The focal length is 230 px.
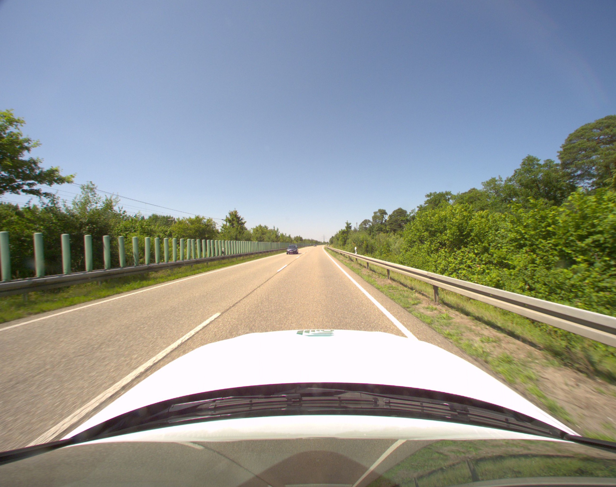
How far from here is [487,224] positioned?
9417mm

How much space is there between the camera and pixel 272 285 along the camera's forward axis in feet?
28.3

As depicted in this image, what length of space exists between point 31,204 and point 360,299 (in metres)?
13.4

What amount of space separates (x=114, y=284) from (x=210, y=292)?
408 cm

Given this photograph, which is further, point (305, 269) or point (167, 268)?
point (305, 269)

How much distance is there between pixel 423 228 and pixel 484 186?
39.2m

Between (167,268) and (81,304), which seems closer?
(81,304)

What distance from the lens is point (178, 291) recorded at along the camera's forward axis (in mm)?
7728

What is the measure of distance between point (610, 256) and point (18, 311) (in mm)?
13311

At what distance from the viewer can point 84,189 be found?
1040cm

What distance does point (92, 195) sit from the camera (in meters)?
11.0

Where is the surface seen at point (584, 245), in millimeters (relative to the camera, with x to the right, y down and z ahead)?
(7110, 93, 6028)

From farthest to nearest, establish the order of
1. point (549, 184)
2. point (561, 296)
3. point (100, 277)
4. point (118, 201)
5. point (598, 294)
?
1. point (549, 184)
2. point (118, 201)
3. point (100, 277)
4. point (561, 296)
5. point (598, 294)

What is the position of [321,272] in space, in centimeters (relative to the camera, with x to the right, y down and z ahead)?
(48, 161, 1237)

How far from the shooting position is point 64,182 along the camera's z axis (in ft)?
29.6

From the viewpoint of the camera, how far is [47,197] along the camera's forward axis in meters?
8.80

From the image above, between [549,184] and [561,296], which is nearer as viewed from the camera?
[561,296]

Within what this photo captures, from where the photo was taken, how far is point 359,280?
9.61 meters

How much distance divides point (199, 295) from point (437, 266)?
32.8 ft

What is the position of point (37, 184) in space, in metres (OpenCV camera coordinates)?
(-10.47, -2.15, 8.78)

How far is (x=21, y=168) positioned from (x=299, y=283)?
417 inches

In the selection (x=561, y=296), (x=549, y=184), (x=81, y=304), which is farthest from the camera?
(x=549, y=184)

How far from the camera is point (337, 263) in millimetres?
17927
